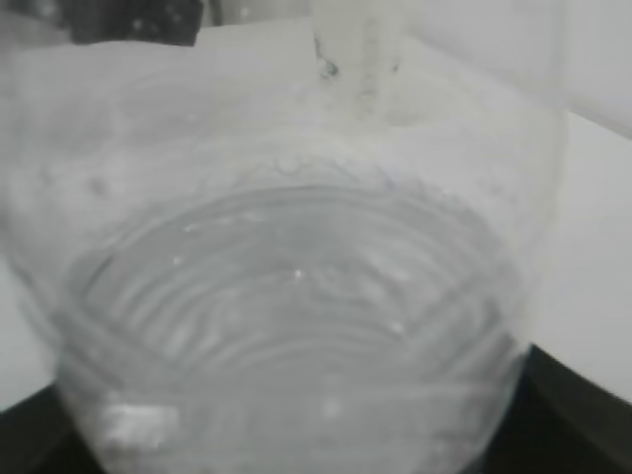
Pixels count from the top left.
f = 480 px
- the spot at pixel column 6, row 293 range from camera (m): 0.251
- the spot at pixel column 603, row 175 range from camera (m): 0.339
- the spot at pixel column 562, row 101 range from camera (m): 0.435
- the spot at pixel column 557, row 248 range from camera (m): 0.275
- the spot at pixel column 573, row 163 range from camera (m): 0.353
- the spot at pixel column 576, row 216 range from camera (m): 0.299
